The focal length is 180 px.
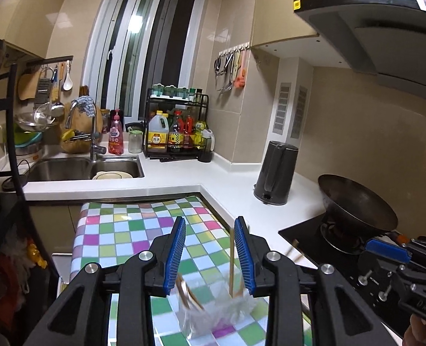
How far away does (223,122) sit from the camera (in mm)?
1052

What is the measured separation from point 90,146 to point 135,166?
0.329m

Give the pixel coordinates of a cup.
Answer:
(211, 312)

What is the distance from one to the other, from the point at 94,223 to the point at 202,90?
1.099 meters

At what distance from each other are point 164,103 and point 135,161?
397 mm

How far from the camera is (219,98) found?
107.0cm

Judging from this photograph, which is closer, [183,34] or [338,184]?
[338,184]

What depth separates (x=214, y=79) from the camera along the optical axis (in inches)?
44.20

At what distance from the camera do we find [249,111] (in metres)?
0.925

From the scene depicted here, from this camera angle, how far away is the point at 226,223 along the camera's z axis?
663mm

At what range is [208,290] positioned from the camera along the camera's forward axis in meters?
0.374

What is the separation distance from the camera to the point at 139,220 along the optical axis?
0.562 meters

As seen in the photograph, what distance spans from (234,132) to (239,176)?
238 mm

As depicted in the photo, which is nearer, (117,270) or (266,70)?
(117,270)

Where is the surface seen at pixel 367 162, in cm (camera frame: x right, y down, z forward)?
(71.1, -4.9, 62.5)

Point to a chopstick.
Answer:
(231, 264)

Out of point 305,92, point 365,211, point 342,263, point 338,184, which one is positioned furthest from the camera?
point 305,92

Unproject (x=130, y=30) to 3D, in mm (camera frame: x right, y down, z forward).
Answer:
(-584, -1019, 920)

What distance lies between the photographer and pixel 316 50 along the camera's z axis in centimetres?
59.4
